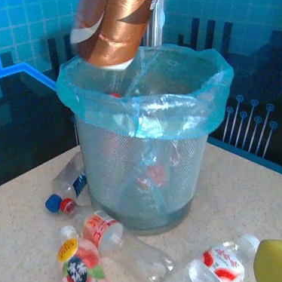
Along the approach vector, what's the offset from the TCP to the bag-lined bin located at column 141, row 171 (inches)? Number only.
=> 12.7
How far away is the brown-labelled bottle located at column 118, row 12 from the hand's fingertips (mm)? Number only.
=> 186
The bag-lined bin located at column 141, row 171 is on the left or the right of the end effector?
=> right
